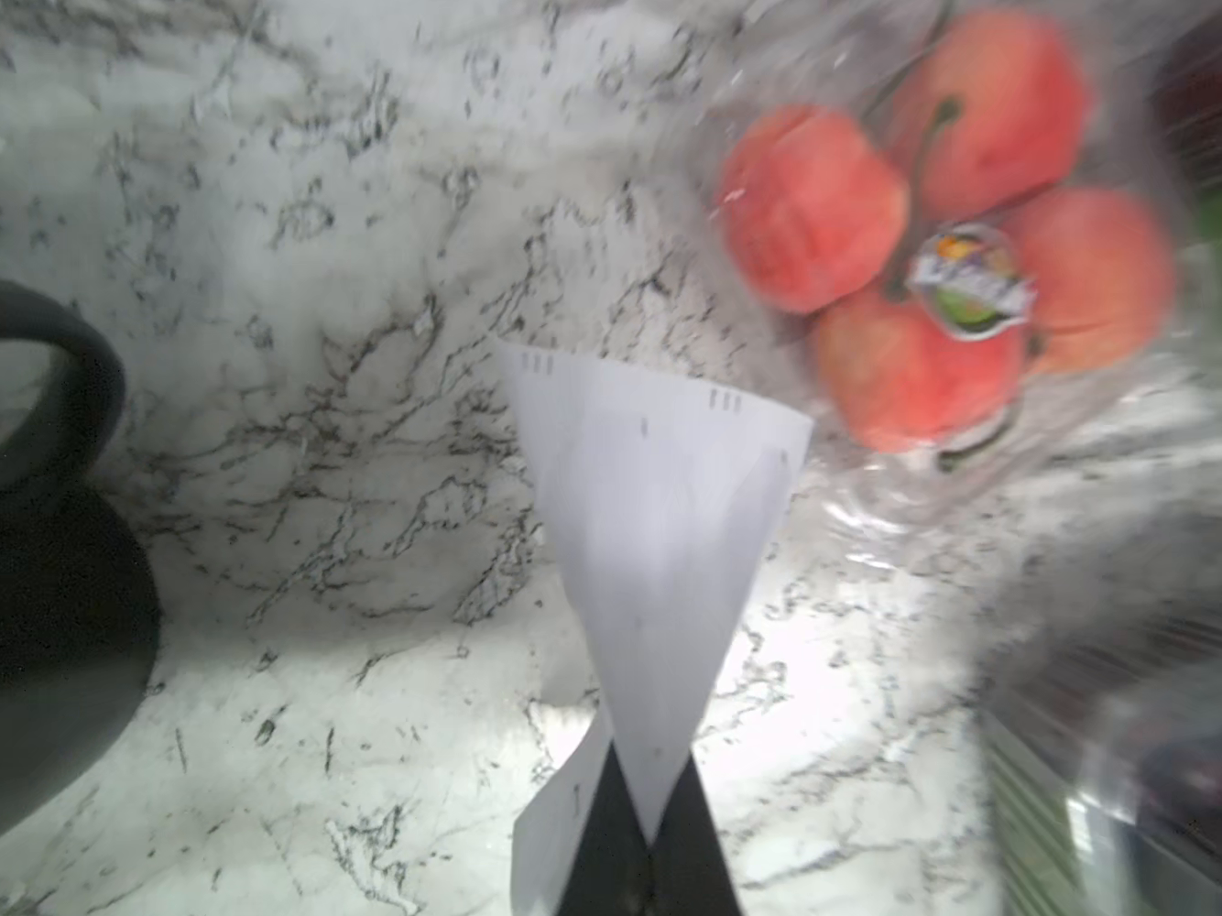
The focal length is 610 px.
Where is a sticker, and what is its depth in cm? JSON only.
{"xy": [965, 276], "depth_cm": 12.1}
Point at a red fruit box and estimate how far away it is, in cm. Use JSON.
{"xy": [935, 191], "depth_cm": 12.5}
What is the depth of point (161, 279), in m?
0.146
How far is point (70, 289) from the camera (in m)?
0.144
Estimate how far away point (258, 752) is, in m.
0.150
